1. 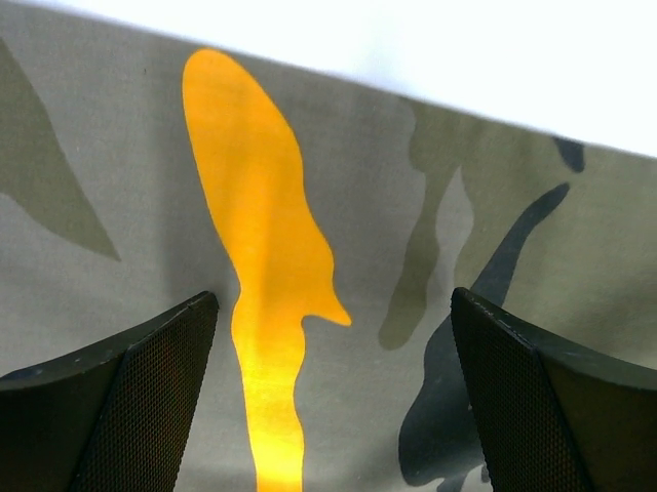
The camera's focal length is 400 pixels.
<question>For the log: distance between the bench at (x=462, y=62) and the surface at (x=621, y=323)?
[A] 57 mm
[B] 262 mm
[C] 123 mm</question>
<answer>[C]</answer>
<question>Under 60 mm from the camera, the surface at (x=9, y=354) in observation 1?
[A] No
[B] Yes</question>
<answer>[A]</answer>
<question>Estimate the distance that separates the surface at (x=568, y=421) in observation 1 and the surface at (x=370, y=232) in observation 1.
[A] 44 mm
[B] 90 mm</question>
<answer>[B]</answer>
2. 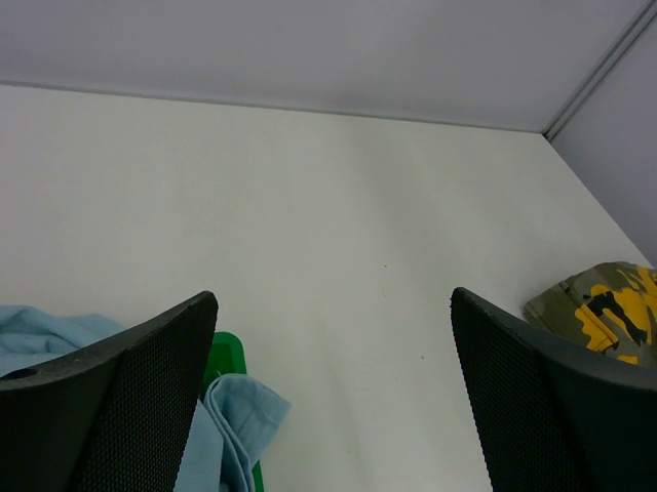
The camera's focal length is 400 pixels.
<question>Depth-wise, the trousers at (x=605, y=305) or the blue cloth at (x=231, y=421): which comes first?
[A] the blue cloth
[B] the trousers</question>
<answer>[A]</answer>
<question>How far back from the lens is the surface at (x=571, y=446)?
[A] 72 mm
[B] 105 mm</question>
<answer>[A]</answer>
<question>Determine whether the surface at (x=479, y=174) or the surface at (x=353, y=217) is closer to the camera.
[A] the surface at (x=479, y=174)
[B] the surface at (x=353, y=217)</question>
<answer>[B]</answer>
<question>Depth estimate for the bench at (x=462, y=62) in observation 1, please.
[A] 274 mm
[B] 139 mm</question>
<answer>[B]</answer>
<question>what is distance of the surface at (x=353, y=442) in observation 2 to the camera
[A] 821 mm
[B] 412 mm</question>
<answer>[B]</answer>
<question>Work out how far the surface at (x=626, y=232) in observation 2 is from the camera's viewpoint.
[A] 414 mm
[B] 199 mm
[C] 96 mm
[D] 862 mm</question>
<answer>[D]</answer>
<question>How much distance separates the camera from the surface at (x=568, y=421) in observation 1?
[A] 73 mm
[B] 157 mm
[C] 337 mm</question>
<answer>[A]</answer>
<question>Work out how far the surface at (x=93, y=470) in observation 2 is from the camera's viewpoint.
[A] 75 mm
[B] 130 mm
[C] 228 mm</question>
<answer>[A]</answer>
